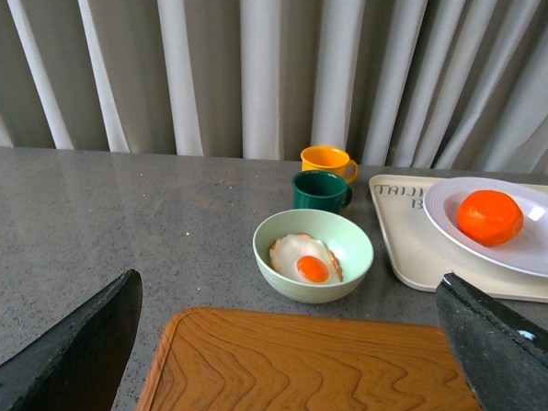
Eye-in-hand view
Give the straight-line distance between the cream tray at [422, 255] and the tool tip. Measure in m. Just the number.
0.421
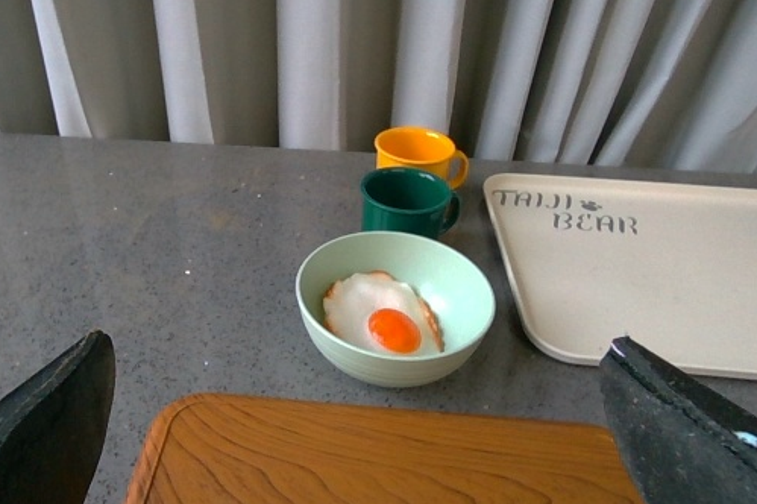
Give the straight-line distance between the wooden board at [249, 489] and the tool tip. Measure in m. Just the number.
0.247
